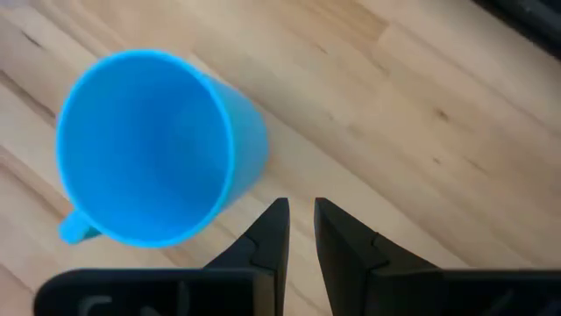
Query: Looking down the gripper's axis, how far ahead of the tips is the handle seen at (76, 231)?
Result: 3.0 centimeters forward.
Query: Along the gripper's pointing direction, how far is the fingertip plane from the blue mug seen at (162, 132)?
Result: Estimated 8.8 centimeters.
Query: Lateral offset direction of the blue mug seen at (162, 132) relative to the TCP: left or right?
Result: Left.
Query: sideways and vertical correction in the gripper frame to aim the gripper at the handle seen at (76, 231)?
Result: It's 11.8 centimeters to the left and 3.2 centimeters down.
